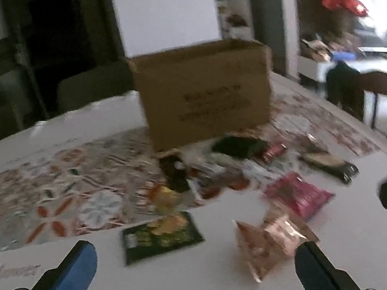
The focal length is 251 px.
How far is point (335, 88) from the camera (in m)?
0.552
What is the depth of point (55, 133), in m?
0.639
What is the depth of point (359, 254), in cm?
22.0
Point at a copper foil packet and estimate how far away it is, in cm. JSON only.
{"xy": [270, 243], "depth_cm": 22.4}
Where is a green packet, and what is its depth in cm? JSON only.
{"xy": [162, 236], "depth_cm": 27.8}
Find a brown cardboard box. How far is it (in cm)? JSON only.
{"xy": [206, 96], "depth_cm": 40.1}
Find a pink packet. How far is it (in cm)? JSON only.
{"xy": [298, 196], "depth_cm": 27.8}
